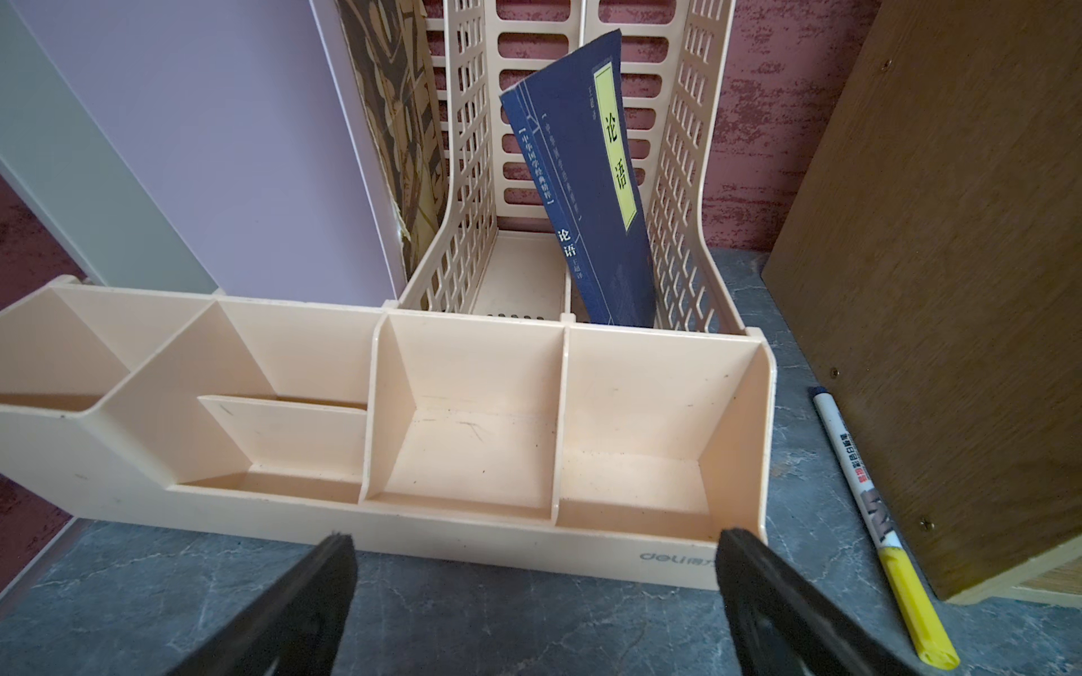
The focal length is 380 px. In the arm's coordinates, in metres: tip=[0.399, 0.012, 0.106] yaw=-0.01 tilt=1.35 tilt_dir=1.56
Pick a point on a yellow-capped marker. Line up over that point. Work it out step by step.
Yellow-capped marker: pixel (877, 528)
Spot straight below the gripper: (531, 660)
Gap right in the picture ≈ 0.173 m
Gap up in the picture ≈ 0.048 m
Picture right, in the arm's axes = (cos(yaw), sin(yaw)) = (cos(-0.01), sin(-0.01)) = (1.000, -0.010)
Picture up, in the arm's axes = (-sin(yaw), cos(yaw)) = (0.010, 1.000)
Move = gap right * picture right + gap up * picture up = 0.173 * (1.000, -0.010) + 0.048 * (0.010, 1.000) = (0.173, 0.046) m
New position = tip + move = (0.399, 0.012) + (0.173, 0.046) = (0.572, 0.058) m
Length of the move = sqrt(0.173^2 + 0.046^2) = 0.179 m
Lined up before the move (within 0.02 m)? 0.179 >= 0.02, so no
